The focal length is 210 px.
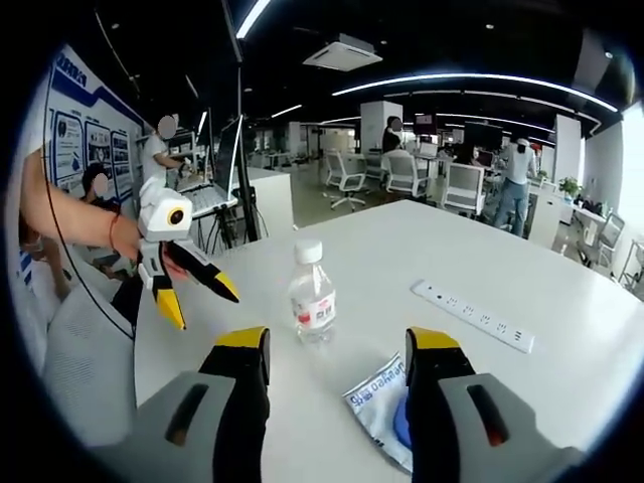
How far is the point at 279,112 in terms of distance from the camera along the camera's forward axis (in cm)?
467.3

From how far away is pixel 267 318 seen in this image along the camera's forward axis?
35.5 centimetres

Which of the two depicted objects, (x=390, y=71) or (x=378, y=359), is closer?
(x=378, y=359)

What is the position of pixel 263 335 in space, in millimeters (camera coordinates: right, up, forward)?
(-34, -49, 90)

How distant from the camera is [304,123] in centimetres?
500.9

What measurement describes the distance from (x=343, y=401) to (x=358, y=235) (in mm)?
521

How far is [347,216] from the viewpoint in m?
0.851

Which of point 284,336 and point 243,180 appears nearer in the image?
point 284,336

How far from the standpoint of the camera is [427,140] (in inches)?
133.14

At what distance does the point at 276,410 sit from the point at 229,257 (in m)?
0.461

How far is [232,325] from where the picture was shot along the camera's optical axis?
1.085ft

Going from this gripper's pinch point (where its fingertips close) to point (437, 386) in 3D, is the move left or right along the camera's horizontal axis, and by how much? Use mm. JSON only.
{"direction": "right", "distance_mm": 23}

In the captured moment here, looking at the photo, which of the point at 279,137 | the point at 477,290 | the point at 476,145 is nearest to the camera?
the point at 477,290

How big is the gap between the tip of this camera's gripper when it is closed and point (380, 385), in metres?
0.172

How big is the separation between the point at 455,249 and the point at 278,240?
0.554 m

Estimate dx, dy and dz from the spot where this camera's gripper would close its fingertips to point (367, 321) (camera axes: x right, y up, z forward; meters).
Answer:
(0.047, -0.098, 0.221)

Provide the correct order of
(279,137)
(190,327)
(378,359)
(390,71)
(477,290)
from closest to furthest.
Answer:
(378,359) < (190,327) < (477,290) < (390,71) < (279,137)

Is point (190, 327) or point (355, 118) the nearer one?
point (190, 327)

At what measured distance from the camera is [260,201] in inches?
77.73

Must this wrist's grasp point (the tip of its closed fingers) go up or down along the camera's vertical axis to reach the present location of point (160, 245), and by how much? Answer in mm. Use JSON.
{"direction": "up", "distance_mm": 41}

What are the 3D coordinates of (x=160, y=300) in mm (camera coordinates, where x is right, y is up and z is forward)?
(-190, -73, 166)

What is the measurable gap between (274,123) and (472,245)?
5493 millimetres

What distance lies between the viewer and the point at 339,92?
4455mm

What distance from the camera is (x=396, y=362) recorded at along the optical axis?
0.789ft

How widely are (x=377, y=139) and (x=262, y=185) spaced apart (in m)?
3.763

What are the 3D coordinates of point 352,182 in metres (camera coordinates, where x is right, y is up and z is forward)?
(0.284, 0.801, 3.236)

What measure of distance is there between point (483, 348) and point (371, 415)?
219 mm
